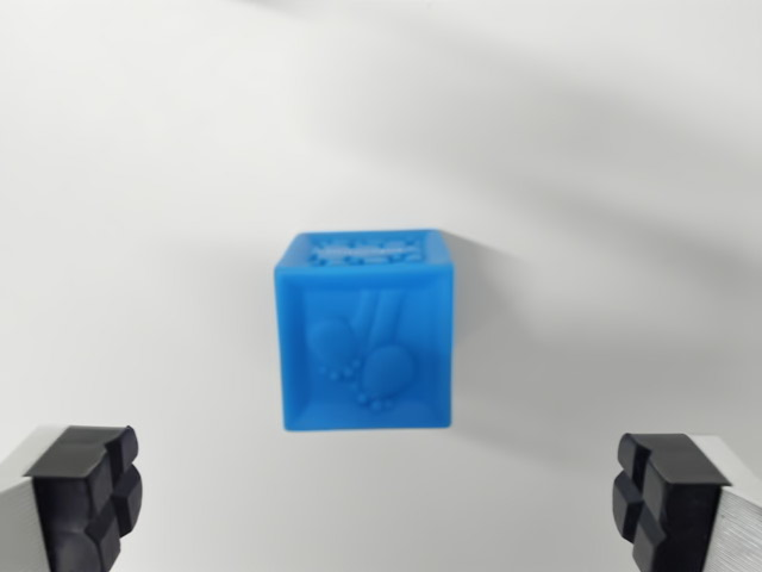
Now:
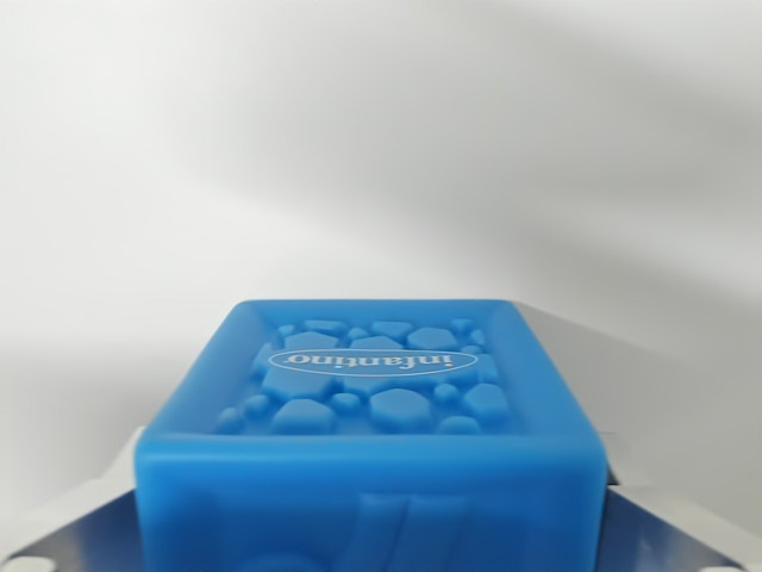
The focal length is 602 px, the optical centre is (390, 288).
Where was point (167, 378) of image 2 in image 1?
[260, 274]
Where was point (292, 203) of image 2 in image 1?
[325, 180]
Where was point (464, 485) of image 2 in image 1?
[402, 288]
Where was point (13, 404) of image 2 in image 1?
[179, 289]
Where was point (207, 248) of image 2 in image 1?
[282, 204]
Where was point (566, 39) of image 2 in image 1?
[457, 99]
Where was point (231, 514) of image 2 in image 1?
[309, 301]
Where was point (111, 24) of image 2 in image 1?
[238, 95]
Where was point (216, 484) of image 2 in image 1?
[303, 288]
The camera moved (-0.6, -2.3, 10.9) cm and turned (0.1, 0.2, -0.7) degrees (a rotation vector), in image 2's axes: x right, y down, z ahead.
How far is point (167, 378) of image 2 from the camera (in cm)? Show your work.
Match in image 1: (260, 274)
Lens distortion: small
Without the rotation = (260, 274) rotated by (-0.1, -0.2, 0.7) degrees = (258, 273)
Shift in y = 273 - 378 = -105 px
Pixels from centre = 273 - 288 = -15 px
Depth = (focal length × move down - pixels from centre × move ahead) / shift = (602 × (-2.3) - (-15) × 10.9) / (-105) = (-1384.6 - (-163.5)) / (-105) = -1221.1 / (-105) = 11.6 cm
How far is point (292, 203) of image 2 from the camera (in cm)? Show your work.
Match in image 1: (325, 180)
Lens distortion: small
Without the rotation = (325, 180) rotated by (-0.1, -0.2, 0.7) degrees = (324, 180)
Shift in x = 324 - 292 = 32 px
Pixels from centre = 324 - 390 = -66 px
Depth = (focal length × move right - pixels from centre × move ahead) / shift = (602 × (-0.6) - (-66) × 10.9) / 32 = (-361.2 - (-719.4)) / 32 = 358.2 / 32 = 11.2 cm
